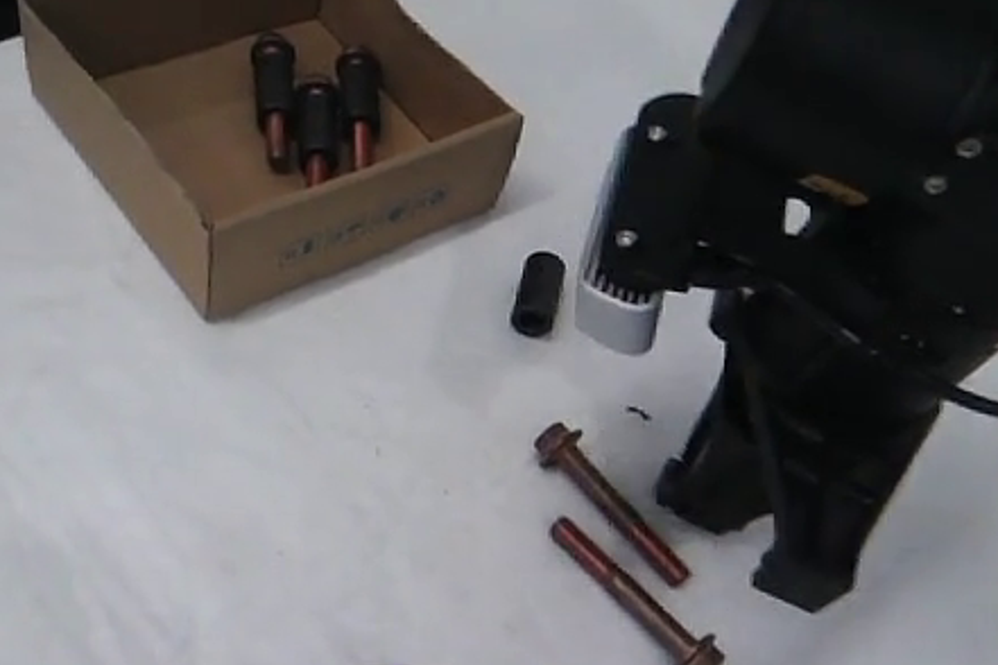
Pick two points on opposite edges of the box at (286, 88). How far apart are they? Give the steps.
Real span ≈ 15.5 cm
Edges: (90, 168), (426, 32)
Span in pixels = sqrt((426 - 90)^2 + (168 - 32)^2) = 362 px
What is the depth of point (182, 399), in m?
0.42
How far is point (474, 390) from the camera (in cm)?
43.9
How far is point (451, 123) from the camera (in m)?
0.49
